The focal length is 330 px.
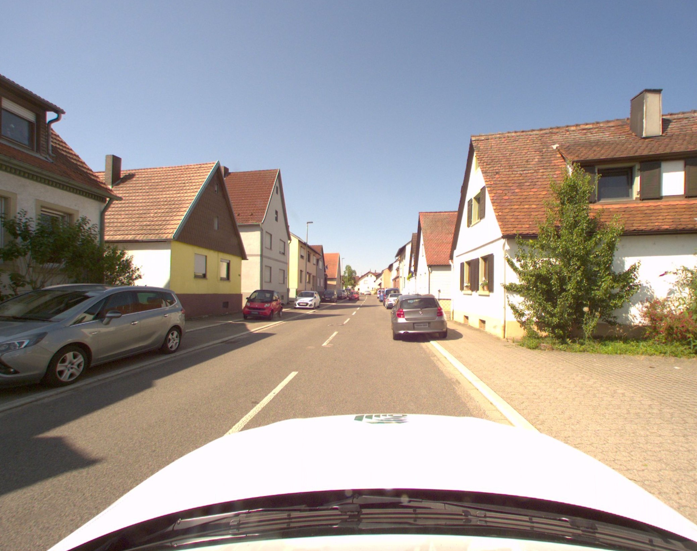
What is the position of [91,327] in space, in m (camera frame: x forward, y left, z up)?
(6.15, 4.51, -0.92)

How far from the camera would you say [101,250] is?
34.7 feet

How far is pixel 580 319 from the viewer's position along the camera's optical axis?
27.0ft

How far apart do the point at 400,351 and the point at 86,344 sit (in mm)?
6237

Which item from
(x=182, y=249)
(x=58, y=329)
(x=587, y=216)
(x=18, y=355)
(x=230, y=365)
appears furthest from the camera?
(x=182, y=249)

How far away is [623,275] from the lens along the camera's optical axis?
7.69m

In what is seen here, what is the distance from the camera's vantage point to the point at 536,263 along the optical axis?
928 centimetres

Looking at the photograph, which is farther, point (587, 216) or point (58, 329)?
point (587, 216)

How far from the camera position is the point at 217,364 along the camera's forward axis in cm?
721

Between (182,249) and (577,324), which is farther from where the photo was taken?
(182,249)

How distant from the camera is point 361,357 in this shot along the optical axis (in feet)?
24.6

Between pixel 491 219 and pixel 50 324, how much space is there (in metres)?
11.6

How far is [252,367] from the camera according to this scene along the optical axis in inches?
267

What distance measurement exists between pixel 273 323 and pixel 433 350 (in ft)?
32.1

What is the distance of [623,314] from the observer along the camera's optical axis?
850 cm

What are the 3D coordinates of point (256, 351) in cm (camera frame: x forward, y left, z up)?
(864, 236, -197)

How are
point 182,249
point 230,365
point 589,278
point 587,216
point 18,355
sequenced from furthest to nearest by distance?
1. point 182,249
2. point 589,278
3. point 587,216
4. point 230,365
5. point 18,355

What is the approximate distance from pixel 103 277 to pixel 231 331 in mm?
4241

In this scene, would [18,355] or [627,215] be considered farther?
[627,215]

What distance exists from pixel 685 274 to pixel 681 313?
1660mm

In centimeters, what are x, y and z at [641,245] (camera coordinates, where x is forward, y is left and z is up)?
(844, -821, 83)

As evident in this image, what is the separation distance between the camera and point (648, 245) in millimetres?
8382

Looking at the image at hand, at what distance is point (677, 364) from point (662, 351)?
3.90ft
